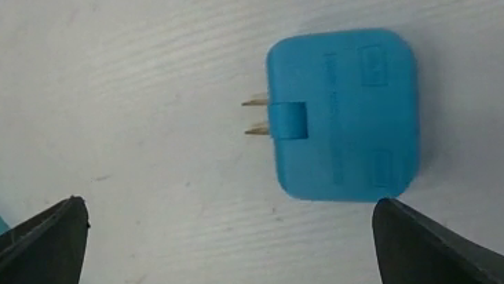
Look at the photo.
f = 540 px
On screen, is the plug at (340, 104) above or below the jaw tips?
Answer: The plug at (340, 104) appears above the jaw tips in the image.
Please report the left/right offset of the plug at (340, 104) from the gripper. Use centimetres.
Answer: 4.1 centimetres to the right, approximately.
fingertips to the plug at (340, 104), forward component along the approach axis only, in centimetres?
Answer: Close to 5.8 centimetres.
